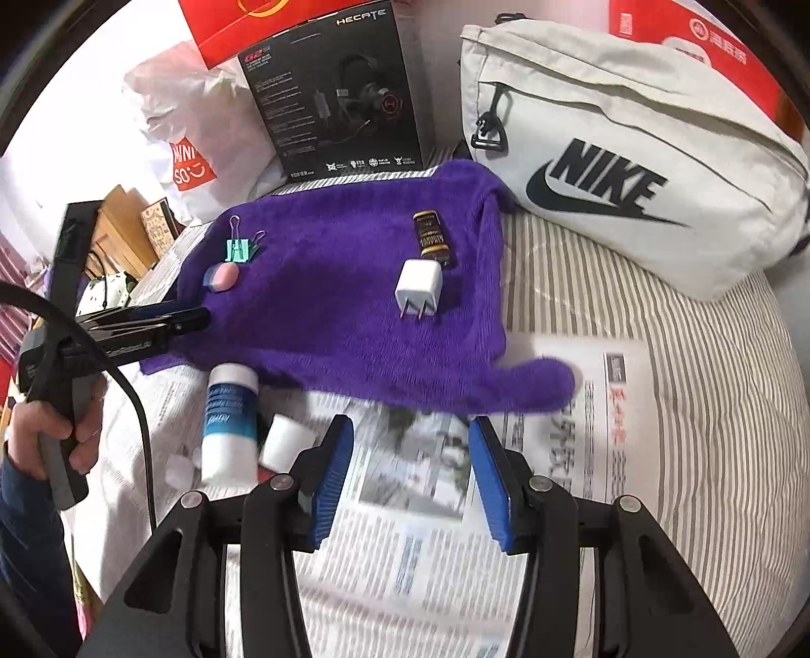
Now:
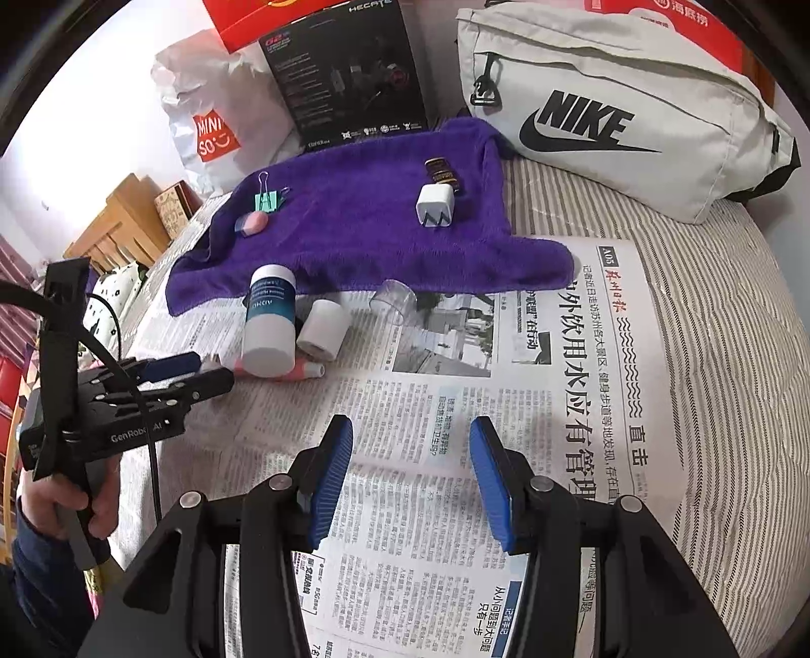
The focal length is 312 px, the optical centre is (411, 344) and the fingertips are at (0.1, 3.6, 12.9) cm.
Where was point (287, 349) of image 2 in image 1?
[247, 470]
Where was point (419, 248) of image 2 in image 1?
[392, 373]
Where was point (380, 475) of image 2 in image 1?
[345, 608]
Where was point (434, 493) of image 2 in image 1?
[395, 633]
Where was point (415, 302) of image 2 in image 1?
[388, 419]
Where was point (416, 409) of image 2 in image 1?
[382, 546]
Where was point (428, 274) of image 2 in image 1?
[402, 395]
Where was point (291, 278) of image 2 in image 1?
[252, 380]
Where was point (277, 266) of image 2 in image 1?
[237, 367]
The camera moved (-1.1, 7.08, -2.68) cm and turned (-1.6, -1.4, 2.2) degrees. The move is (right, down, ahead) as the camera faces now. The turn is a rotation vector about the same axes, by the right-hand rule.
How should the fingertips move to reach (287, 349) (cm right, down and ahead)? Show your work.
Same point in image 1: (247, 470)
Lens distortion: too large to triangulate
Estimated depth ~ 18.0 cm
Right of the camera ~ -7.6 cm
Down from the camera ~ 0.3 cm
Offset = (right, down, depth) - fingertips = (-7.6, 0.3, 18.0) - (0.1, 3.6, 12.9) = (-7.7, -3.3, 5.1) cm
Between the fingers? no
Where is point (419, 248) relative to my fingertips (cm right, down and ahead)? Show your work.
Same point in image 1: (392, 373)
Lens distortion: small
Without the rotation = (392, 373) rotated by (1.6, 1.4, -2.2) degrees = (401, 365)
Disparity in y = 365 - 248 = 117 px
Pixels from centre = 365 - 344 = 21 px
Depth = (focal length * move down - pixels from centre * move ahead) / disparity = (312 * 7.08 - 21 * (-2.68)) / 117 = (2208.96 - (-56.28)) / 117 = 2265.24 / 117 = 19.4 cm
Right of the camera ~ 0.5 cm
Down from the camera ~ -6.2 cm
Offset = (right, down, depth) - fingertips = (0.5, -6.2, 19.4) - (0.1, 3.6, 12.9) = (0.4, -9.8, 6.5) cm
Between the fingers? no
